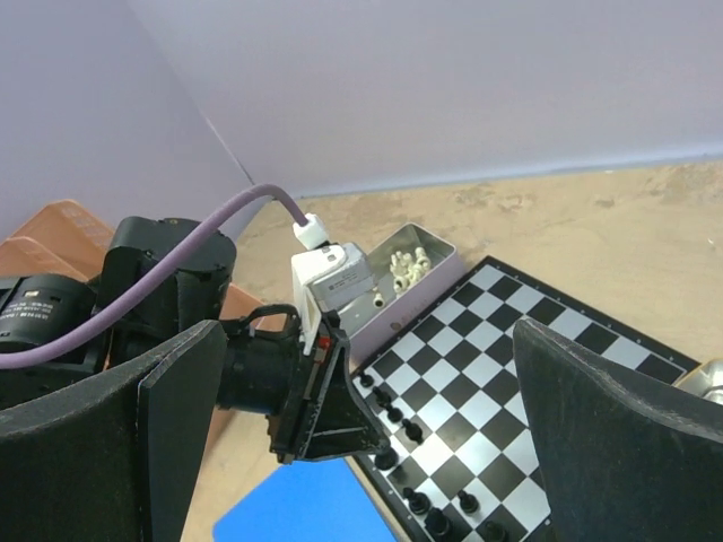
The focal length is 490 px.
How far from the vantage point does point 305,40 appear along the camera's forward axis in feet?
2.51

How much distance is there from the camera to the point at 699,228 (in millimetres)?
522

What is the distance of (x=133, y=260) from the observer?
267 mm

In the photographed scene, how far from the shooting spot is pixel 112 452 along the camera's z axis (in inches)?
3.36

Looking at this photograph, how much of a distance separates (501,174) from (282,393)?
0.57 m

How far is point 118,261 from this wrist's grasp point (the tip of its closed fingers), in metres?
0.18

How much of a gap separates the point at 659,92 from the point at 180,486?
682 mm

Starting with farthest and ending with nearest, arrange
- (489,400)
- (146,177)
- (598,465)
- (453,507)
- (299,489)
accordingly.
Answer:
1. (146,177)
2. (299,489)
3. (489,400)
4. (453,507)
5. (598,465)

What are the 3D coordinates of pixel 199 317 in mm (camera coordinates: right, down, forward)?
(-95, 28, 290)

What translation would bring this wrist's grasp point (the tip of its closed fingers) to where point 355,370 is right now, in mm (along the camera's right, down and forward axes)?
(-9, 102, 437)

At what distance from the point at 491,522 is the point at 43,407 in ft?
1.28

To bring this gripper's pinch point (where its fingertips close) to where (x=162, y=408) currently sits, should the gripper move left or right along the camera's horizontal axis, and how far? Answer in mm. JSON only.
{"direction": "left", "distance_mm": 44}

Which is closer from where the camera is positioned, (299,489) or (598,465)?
(598,465)

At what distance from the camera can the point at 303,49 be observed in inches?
30.64

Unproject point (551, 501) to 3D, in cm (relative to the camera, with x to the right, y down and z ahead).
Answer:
(4.6, 5.6, 11.6)

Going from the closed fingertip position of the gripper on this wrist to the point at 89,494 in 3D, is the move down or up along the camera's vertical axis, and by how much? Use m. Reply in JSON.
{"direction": "down", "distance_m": 0.018}

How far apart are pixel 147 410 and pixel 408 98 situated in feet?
2.40

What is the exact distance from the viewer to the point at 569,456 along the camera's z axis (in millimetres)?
105

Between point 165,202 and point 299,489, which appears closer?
point 299,489

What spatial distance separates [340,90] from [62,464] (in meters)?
0.80

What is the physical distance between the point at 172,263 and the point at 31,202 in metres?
0.65

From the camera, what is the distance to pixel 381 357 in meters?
0.58

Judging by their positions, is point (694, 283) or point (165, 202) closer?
point (694, 283)

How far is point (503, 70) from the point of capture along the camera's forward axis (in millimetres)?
659

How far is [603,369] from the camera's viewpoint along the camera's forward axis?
98 millimetres

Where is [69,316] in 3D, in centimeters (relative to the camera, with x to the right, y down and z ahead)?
(-16.3, 2.6, 27.5)

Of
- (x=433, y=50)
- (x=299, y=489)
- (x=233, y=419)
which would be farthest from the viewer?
(x=433, y=50)
